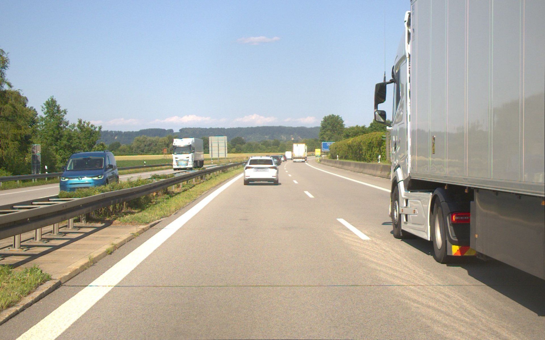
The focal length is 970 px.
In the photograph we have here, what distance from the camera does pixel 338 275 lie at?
11946 millimetres

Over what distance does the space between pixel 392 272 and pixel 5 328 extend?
18.5ft

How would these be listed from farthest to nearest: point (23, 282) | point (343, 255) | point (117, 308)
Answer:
1. point (343, 255)
2. point (23, 282)
3. point (117, 308)

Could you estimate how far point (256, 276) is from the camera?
11.9m

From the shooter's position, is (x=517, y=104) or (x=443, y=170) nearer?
(x=517, y=104)

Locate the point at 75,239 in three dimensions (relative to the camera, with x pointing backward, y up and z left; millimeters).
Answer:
(-15670, -1167, 3153)

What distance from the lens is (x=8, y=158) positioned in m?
71.6

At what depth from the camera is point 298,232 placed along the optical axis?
724 inches

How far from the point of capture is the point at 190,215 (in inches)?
938

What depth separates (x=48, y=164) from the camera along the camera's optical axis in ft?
237

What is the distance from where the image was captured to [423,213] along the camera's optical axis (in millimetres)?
15110

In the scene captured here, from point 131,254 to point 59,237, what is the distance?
7.49ft

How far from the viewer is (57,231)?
17.0 metres

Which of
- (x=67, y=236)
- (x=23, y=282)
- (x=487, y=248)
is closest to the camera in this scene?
(x=23, y=282)

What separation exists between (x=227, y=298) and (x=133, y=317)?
1.46 meters

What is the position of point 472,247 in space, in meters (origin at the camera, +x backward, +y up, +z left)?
(-11.82, -0.98, -2.45)

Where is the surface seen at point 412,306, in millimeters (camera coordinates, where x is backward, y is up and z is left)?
(-9523, -1364, -1383)

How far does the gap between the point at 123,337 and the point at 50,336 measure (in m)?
0.60

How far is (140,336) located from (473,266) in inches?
205

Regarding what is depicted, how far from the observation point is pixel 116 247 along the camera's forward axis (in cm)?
1441

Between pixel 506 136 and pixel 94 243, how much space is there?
7526 millimetres

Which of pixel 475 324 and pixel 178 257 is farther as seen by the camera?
pixel 178 257

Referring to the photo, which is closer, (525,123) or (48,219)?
(525,123)
